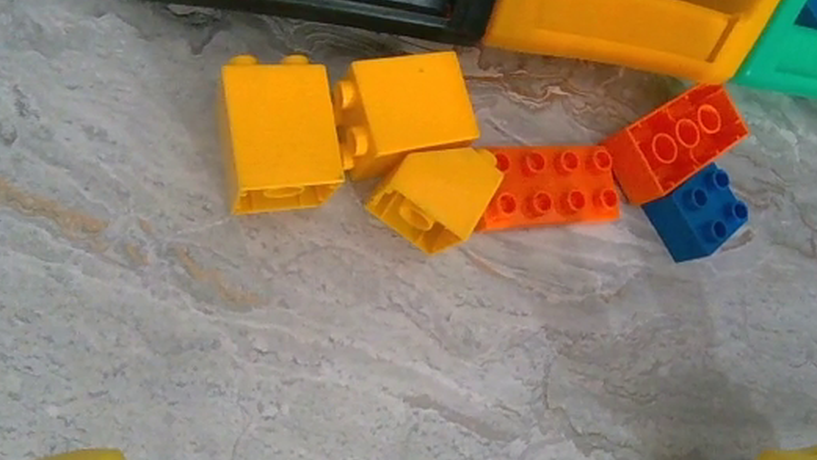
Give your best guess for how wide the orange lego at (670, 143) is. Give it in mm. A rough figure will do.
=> About 31 millimetres, judging by the image.
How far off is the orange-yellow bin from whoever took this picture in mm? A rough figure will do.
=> Looks like 243 millimetres.
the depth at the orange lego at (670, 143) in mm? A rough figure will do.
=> Its depth is about 258 millimetres.
